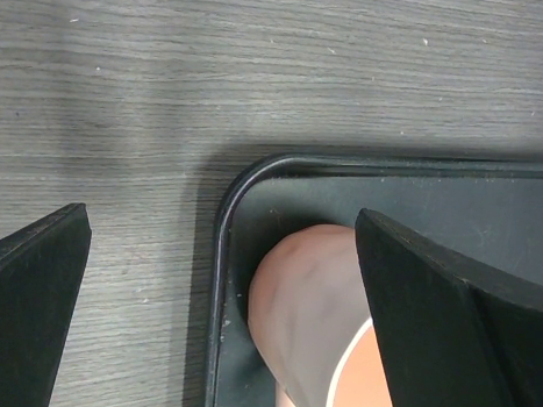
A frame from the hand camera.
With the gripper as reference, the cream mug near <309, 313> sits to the right.
